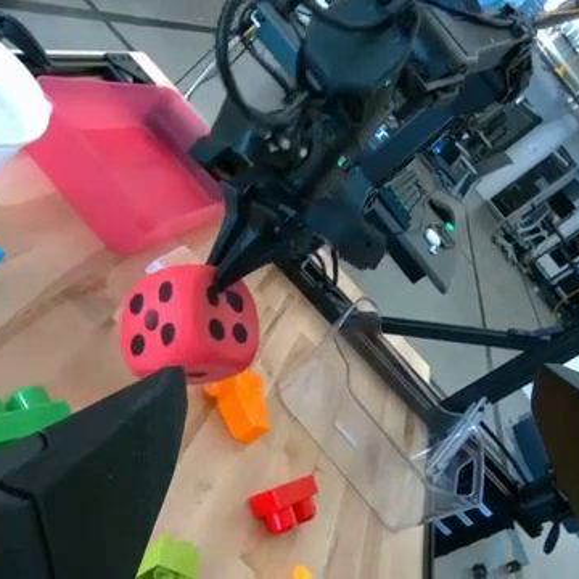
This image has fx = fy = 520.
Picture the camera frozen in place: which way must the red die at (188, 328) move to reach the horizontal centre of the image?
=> Right.
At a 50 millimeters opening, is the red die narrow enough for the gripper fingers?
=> No.
